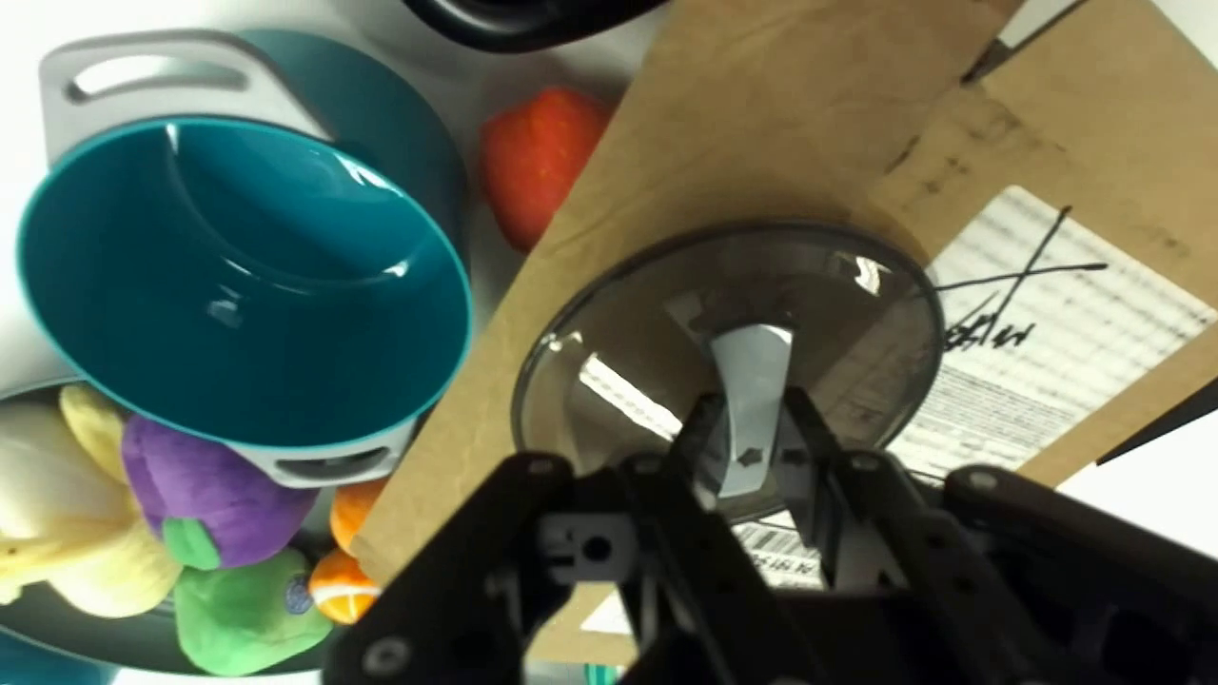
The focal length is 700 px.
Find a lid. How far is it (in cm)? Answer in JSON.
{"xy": [755, 307], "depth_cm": 16.1}
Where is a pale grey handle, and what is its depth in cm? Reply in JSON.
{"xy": [82, 115], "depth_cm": 15.6}
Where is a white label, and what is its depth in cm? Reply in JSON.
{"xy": [1068, 320], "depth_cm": 18.5}
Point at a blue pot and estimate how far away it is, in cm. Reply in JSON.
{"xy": [247, 283], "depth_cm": 26.3}
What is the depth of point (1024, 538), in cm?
10.8
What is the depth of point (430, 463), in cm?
22.9
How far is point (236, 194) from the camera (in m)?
0.248
